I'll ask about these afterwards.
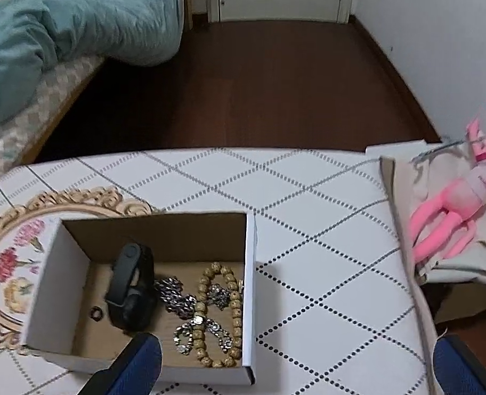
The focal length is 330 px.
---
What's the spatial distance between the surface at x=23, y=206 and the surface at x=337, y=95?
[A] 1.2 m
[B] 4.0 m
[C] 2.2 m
[A]
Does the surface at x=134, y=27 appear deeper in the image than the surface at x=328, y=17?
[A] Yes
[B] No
[B]
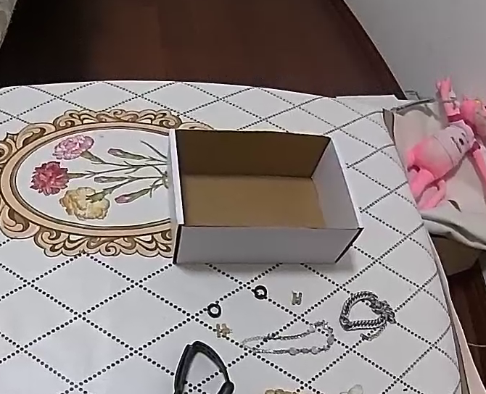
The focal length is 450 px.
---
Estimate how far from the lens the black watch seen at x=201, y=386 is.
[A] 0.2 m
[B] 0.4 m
[B]
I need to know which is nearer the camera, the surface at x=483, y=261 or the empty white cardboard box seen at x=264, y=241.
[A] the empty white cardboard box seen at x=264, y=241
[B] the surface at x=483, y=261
[A]
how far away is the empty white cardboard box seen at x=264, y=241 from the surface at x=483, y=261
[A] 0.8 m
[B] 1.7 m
[A]
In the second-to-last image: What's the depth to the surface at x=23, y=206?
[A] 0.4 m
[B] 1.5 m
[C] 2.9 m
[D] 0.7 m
[A]
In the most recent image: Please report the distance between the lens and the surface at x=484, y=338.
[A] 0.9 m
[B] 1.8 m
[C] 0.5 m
[A]
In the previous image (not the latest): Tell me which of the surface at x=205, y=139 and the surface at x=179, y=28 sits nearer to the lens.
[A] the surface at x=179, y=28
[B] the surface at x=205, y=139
[B]
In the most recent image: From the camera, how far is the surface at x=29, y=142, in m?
0.5 m
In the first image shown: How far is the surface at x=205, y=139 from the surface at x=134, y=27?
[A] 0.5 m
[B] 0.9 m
[A]
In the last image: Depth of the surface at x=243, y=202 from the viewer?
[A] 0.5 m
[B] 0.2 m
[A]
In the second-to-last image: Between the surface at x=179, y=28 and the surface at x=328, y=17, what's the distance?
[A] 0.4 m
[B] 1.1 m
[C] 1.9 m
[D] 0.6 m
[B]
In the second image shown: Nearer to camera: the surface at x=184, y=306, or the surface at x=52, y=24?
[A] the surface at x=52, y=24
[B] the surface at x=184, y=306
[B]
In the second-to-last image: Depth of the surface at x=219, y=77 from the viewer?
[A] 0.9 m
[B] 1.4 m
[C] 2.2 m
[B]
